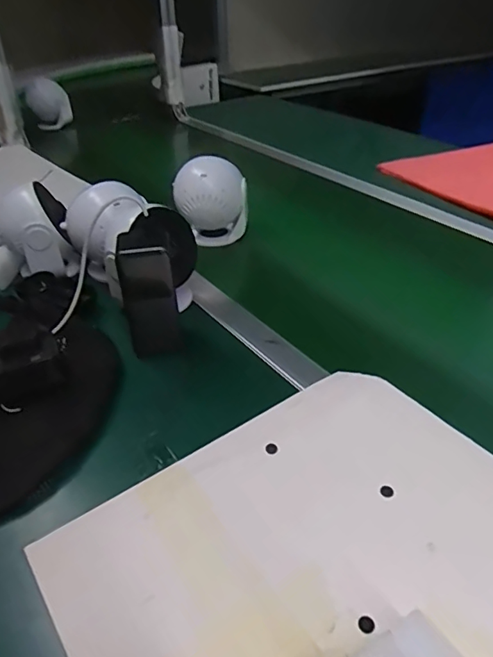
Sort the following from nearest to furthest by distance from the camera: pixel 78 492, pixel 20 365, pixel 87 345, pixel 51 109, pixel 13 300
1. pixel 78 492
2. pixel 20 365
3. pixel 87 345
4. pixel 13 300
5. pixel 51 109

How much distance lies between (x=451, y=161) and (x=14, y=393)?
93.1 cm

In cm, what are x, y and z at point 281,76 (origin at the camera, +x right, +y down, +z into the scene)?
(14.8, -106.0, 216.7)

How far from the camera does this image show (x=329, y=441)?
45.3 cm

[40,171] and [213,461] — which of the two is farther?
[40,171]

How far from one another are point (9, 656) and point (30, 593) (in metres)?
0.04

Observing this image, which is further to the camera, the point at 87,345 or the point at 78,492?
the point at 87,345

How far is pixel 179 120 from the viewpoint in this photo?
1.43 m

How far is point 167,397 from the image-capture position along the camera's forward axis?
1.816 feet

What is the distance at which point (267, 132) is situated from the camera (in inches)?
55.13

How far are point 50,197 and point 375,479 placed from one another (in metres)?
0.53

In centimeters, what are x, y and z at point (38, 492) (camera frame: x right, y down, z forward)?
(-17.2, 13.6, 42.0)

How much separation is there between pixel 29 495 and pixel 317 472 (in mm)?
239

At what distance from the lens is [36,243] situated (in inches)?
25.45

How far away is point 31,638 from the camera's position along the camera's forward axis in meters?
0.33

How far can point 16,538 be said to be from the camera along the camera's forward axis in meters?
0.39

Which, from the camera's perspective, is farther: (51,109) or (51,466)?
(51,109)

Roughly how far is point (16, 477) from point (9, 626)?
0.13 meters

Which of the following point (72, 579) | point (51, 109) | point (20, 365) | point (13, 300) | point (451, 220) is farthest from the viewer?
point (51, 109)

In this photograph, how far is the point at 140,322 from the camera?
559 mm

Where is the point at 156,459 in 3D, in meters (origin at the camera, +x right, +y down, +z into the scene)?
(-0.079, 0.115, 0.446)

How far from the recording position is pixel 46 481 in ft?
1.40

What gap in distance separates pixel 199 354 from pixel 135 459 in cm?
17.7
